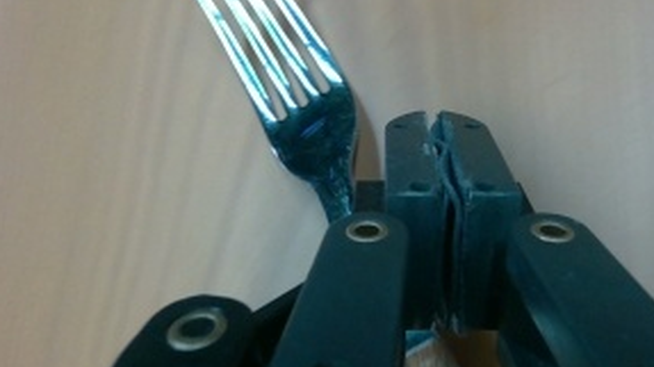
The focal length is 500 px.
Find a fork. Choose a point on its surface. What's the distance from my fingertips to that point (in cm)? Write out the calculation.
Where the fingertips would meet: at (420, 154), depth ≈ 10.8 cm
Fork: at (308, 126), depth ≈ 10.7 cm
Ahead = object depth - fingertip depth = 10.7 - 10.8 = -0.1 cm
Right of the fingertips ≈ -2.4 cm
Down from the fingertips ≈ -0.6 cm
Total distance = √(ahead² + right² + down²) = √((-0.1)² + (-2.4)² + (-0.6)²) = 2.5 cm
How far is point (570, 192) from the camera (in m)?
0.104
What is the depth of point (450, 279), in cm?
8.5
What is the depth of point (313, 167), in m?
0.105
